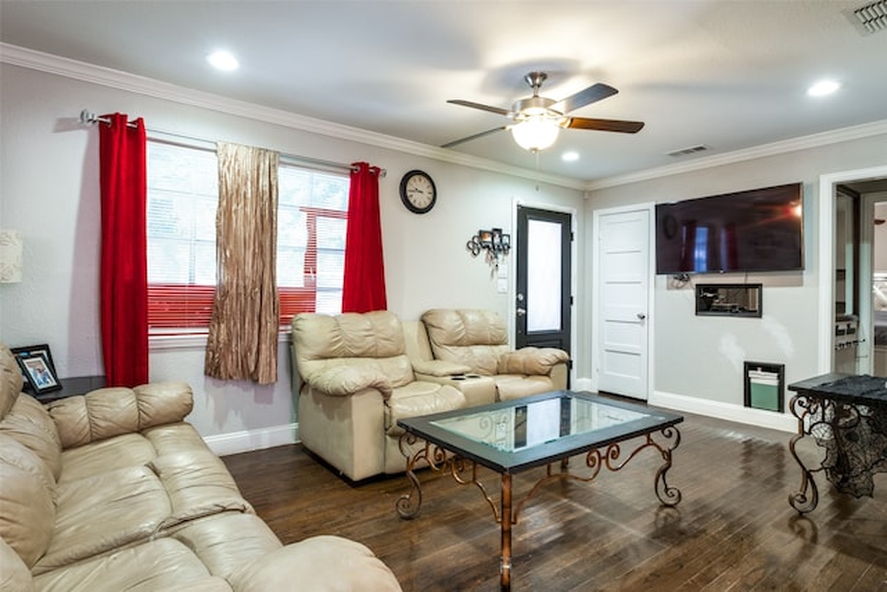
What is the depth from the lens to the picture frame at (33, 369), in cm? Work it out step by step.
Opposite edges: (29, 345), (43, 393)
True size across the view ≈ 28.7 cm
Apparent size = sqrt((43 - 29)^2 + (393 - 345)^2) = 50 px
Focal length ≈ 480 px
Distance from the camera = focal length * true size / apparent size = 480 * 28.7 / 50 = 275.5 cm
